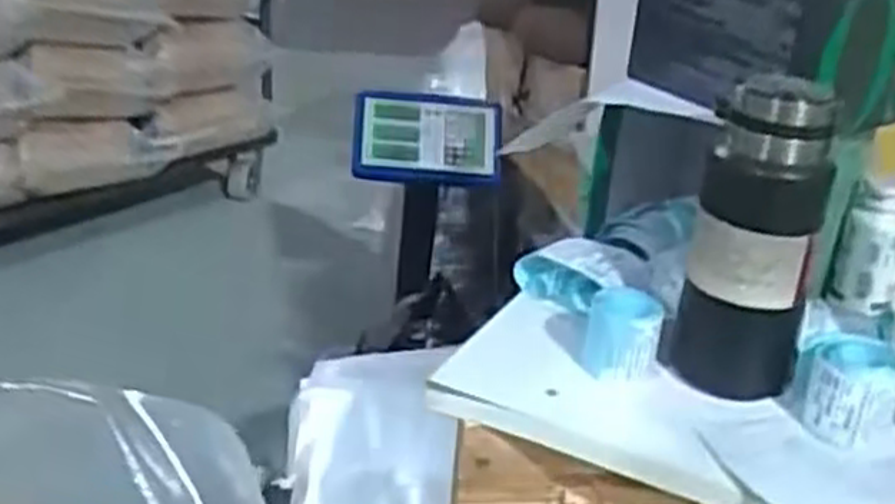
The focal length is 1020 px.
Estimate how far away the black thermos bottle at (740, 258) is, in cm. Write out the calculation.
Endpoints: (791, 76), (720, 397)
Physical size ≈ 22.0 cm
Size in the image = √((791 - 720)² + (397 - 76)²) = 329 px
Depth = focal length · physical size / size in the image = 1020 · 22.0 / 329 = 68.2 cm
